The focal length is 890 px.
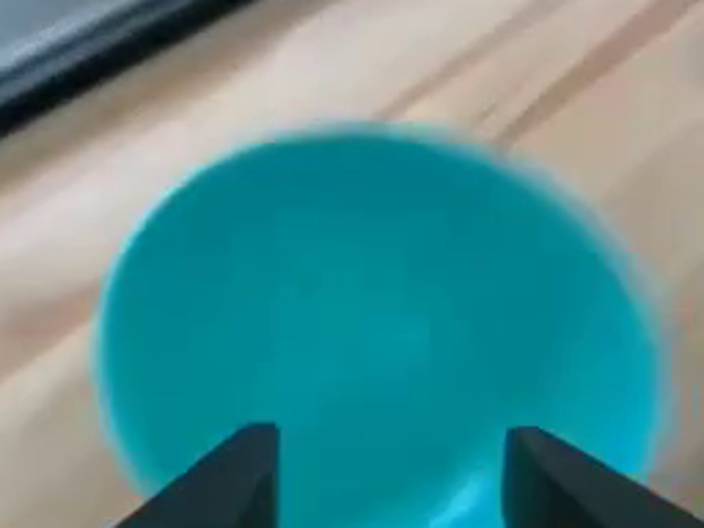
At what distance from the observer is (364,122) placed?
38.9cm

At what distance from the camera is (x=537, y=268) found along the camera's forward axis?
0.908 feet

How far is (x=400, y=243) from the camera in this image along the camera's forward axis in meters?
0.29

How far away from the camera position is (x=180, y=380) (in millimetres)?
256

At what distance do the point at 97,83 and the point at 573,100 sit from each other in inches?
8.31

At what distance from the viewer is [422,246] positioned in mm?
295

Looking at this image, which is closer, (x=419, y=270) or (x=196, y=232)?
(x=196, y=232)

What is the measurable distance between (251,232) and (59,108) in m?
0.15

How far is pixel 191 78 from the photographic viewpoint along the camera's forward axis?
15.58 inches

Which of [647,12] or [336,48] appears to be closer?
[336,48]

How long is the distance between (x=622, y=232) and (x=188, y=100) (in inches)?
7.50

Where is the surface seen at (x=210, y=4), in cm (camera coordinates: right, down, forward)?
(-6.6, -11.9, 41.6)

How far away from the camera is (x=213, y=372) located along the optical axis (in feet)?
0.89

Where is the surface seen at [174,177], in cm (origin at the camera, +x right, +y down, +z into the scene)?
(-7.2, -3.5, 36.1)

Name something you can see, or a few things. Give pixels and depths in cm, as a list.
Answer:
- lone teal bowl (375, 364): 30.0 cm

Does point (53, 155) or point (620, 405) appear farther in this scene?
point (53, 155)

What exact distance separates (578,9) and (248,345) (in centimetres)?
26.9

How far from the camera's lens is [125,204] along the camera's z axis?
0.35m
